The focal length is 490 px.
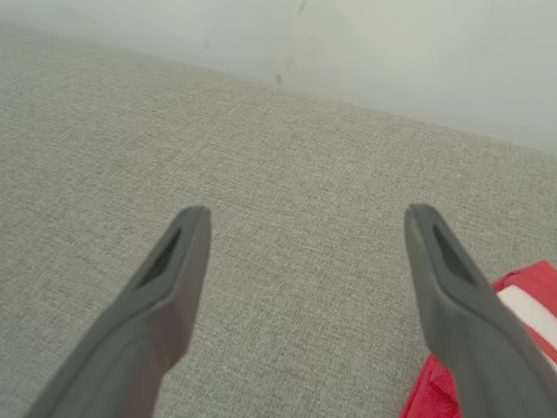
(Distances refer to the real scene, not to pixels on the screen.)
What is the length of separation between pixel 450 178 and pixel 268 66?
0.310m

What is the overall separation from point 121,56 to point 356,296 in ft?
0.937

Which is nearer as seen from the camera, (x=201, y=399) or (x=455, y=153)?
(x=201, y=399)

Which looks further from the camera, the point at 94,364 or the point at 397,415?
the point at 397,415

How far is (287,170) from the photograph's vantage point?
26.9 cm

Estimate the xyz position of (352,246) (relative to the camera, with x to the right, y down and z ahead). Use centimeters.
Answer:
(3.4, 1.7, 22.8)

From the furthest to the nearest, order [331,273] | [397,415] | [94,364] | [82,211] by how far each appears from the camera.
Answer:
[82,211] > [331,273] > [397,415] > [94,364]

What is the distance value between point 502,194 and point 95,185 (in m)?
0.215

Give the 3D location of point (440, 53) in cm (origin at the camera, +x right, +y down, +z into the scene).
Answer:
(14.9, -14.3, 43.1)

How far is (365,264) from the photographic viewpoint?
22.0 centimetres

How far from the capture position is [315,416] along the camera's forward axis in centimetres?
17.5

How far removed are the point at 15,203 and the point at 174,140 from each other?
86mm

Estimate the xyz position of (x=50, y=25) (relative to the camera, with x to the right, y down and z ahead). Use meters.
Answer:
(-0.286, -0.231, 0.621)

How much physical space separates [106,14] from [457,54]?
0.401 meters

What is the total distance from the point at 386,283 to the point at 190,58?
433 millimetres

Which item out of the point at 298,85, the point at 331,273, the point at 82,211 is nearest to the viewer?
the point at 331,273

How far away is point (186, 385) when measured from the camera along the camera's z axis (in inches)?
7.24

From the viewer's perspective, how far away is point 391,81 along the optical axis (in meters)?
0.472

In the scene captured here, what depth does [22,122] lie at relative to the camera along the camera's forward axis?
30.0 centimetres

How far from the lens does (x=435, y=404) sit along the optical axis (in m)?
0.169

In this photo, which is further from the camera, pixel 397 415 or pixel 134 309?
pixel 397 415

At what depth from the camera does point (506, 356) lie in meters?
0.072

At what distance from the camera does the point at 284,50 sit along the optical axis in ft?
1.647
